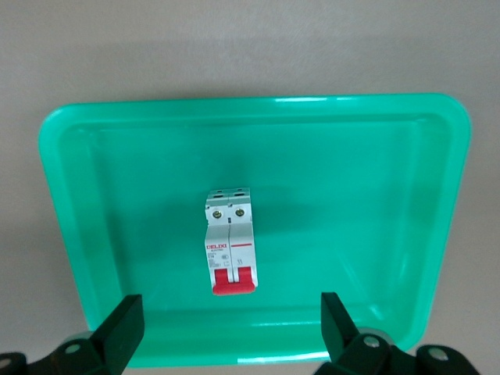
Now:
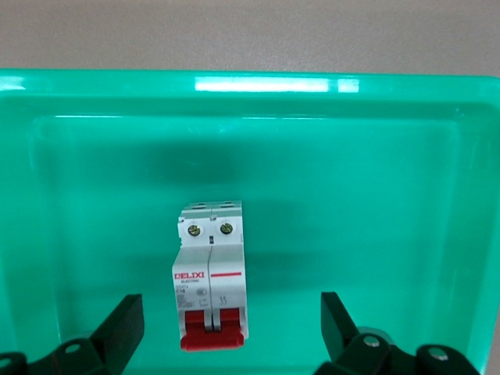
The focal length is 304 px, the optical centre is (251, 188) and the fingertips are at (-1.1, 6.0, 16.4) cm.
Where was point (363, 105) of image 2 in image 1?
[342, 116]
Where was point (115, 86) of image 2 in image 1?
[152, 112]
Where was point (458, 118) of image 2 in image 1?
[417, 120]
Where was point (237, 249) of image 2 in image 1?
[247, 226]
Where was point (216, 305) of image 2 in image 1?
[235, 265]
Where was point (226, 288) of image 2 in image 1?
[241, 254]
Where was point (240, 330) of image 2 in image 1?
[252, 281]
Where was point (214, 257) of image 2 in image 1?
[232, 233]
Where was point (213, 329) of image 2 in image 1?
[234, 280]
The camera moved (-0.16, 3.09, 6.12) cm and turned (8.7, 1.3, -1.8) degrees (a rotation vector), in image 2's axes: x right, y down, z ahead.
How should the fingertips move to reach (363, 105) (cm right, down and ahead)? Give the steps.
Match in image 1: (342, 116)
Lens distortion: small
With the camera's turn undone = (342, 116) rotated by (-8.7, -1.3, 1.8) degrees = (334, 166)
Parallax in y = 166 − 105 = 61 px
Pixels from centre = 166 − 188 = -22 px
Depth = (focal length × move down − pixels from centre × move ahead) ÷ parallax = (304 × 3.09 − (-22) × 6.12) ÷ 61 = (939.36 − (-134.64)) ÷ 61 = 1074 ÷ 61 = 17.6 cm
Right of the camera = (x − centre x) × depth ÷ focal length = (363 − 251) × 17.6 ÷ 304 = 6.5 cm
Down from the camera = (y − centre y) × depth ÷ focal length = (105 − 188) × 17.6 ÷ 304 = -4.8 cm
Offset = (right, down, depth) − fingertips = (6.5, -4.8, 17.6) − (-1.1, 6.0, 16.4) = (7.6, -10.8, 1.2) cm
Between the fingers? no
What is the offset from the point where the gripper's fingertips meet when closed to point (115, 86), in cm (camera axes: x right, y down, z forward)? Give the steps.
Match in image 1: (152, 112)
Lens distortion: small
With the camera's turn undone = (152, 112) rotated by (-8.7, -1.3, 1.8) degrees = (149, 156)
Parallax in y = 156 − 86 = 70 px
Pixels from centre = 156 − 188 = -32 px
Depth = (focal length × move down − pixels from centre × move ahead) ÷ parallax = (304 × 3.09 − (-32) × 6.12) ÷ 70 = (939.36 − (-195.84)) ÷ 70 = 1135.2 ÷ 70 = 16.2 cm
Right of the camera ≈ -7.4 cm
Down from the camera ≈ -5.6 cm
Offset = (right, down, depth) − fingertips = (-7.4, -5.6, 16.2) − (-1.1, 6.0, 16.4) = (-6.3, -11.6, -0.2) cm
Between the fingers? no
